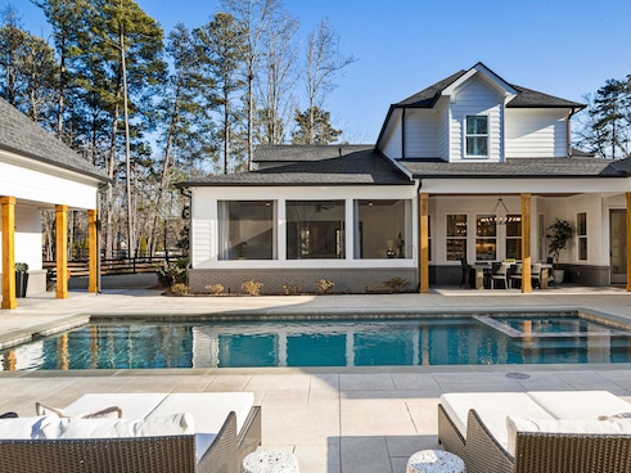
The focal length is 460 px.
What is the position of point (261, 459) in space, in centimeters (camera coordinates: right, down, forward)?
(-27, 112, 234)

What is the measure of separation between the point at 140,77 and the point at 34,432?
2690cm

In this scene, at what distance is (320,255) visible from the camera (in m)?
13.4

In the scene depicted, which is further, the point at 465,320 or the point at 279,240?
the point at 279,240

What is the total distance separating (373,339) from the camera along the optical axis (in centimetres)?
815

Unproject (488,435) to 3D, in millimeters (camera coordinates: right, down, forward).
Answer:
(874, 999, 2260)

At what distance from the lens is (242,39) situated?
24.5m

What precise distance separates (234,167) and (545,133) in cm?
2044

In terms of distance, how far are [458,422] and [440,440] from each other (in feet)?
1.83

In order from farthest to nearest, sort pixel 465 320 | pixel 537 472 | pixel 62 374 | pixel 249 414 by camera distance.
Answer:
pixel 465 320, pixel 62 374, pixel 249 414, pixel 537 472

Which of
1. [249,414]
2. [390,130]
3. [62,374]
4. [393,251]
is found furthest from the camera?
[390,130]

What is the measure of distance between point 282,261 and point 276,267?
9.2 inches

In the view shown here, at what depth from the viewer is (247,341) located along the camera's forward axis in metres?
8.29

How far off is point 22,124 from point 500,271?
1413 centimetres

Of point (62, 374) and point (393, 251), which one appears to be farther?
point (393, 251)

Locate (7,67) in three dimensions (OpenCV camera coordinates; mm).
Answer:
(-15658, -8606, 24726)

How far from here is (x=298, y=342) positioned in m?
8.09

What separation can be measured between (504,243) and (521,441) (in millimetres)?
14706

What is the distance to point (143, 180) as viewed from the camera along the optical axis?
30.8 m

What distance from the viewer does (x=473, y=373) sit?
524 cm

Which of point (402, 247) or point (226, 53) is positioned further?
point (226, 53)

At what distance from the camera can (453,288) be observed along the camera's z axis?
14.0 metres

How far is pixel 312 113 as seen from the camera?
86.9 ft
